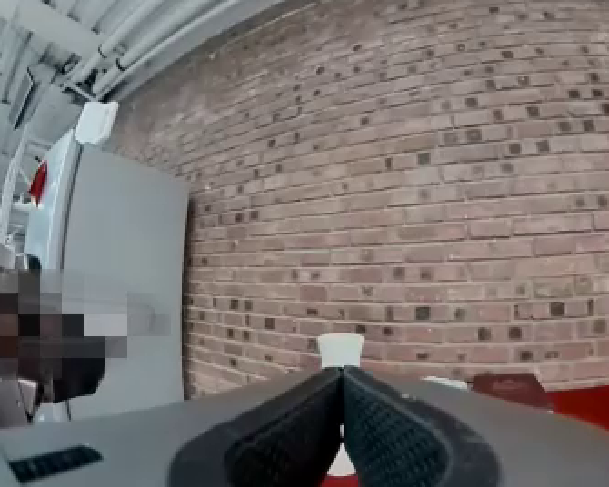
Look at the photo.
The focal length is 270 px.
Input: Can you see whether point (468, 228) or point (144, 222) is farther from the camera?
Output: point (144, 222)
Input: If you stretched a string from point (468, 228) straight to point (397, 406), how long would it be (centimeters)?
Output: 75.8
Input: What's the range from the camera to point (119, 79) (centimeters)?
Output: 169.9
